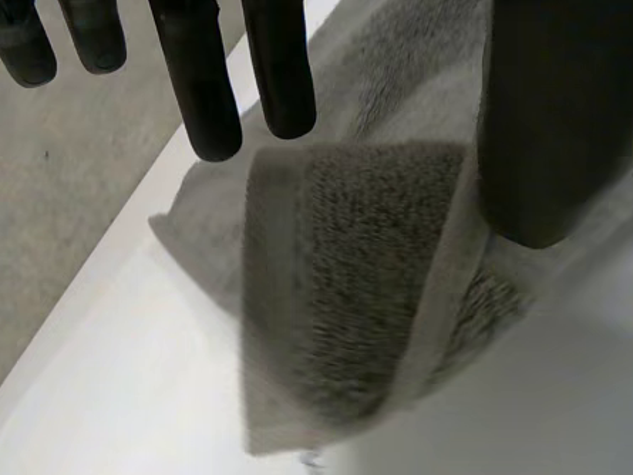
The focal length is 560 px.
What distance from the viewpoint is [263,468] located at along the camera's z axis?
22.3 cm

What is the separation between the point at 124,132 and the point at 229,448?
467 millimetres

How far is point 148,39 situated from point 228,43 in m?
0.10

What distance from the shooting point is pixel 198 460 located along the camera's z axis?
25.5cm

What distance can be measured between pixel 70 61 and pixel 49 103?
0.165 feet

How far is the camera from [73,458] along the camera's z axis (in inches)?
13.51

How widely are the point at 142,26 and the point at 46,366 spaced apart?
0.38 m

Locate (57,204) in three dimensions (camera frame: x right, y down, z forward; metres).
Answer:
(-0.286, -0.037, 0.593)

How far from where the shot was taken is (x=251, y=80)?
54.6 cm

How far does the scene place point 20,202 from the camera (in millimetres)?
574

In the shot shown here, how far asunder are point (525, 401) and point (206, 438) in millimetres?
155

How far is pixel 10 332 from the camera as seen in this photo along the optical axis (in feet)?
1.93

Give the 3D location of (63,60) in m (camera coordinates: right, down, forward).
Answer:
(-0.272, -0.191, 0.575)

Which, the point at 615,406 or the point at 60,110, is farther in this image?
the point at 60,110

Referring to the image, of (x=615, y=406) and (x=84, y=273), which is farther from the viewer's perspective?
(x=84, y=273)

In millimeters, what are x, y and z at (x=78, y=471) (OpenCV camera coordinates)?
(-145, 143, 329)

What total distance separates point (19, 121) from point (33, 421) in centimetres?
31.5

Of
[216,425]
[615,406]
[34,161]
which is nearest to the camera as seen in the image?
[615,406]

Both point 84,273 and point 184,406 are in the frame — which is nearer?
point 184,406

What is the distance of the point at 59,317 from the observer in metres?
0.56

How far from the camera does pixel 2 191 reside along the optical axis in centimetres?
56.3

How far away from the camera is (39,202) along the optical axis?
583mm

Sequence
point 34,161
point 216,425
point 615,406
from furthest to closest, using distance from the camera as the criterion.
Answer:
point 34,161 → point 216,425 → point 615,406
